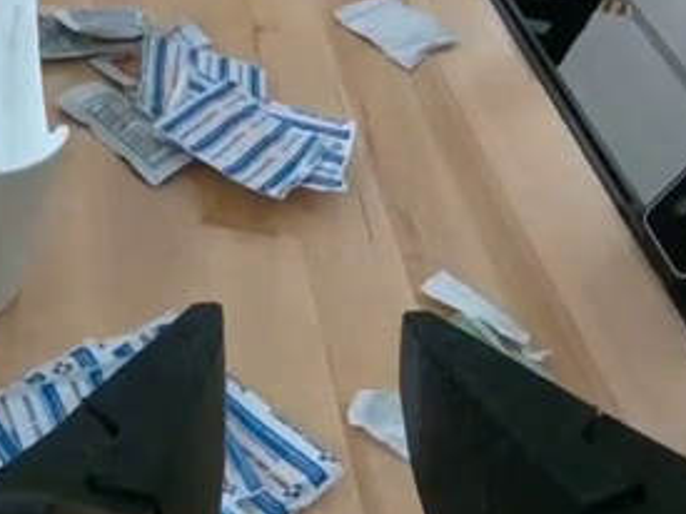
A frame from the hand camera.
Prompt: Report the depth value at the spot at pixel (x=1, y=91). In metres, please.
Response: I'd estimate 0.327 metres.

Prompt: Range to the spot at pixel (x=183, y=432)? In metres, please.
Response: Estimated at 0.071 metres.

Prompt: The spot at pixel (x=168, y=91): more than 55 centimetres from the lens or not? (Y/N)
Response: N.

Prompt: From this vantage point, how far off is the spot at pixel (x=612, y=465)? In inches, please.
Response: 2.7 inches.

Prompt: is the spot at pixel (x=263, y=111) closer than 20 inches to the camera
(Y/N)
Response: Y.

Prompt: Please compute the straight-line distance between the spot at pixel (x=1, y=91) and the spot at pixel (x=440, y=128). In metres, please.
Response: It's about 0.224 metres.

